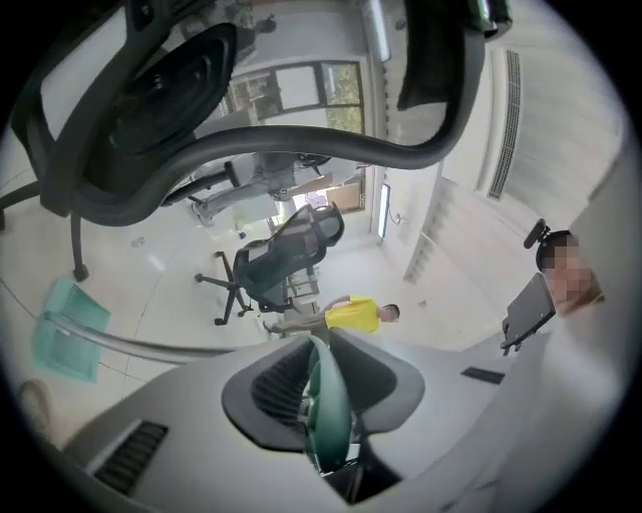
Would the spot at (225, 250) be more than 5 m from the camera in this shot?

no

From the camera's point of view, is the spot at (199, 295) more than 3 m away?

no

How much distance separates the camera from the spot at (237, 205) (m)? Round it.

~2.5 m

Which lies at the greater depth: the spot at (358, 117) or the spot at (357, 322)?

the spot at (358, 117)

Tell me the distance between the spot at (199, 295) and the spot at (357, 322). Measure in m. Round it.

~2.4 m

Estimate depth: the spot at (264, 319). Measure in m. Round it.

~2.8 m

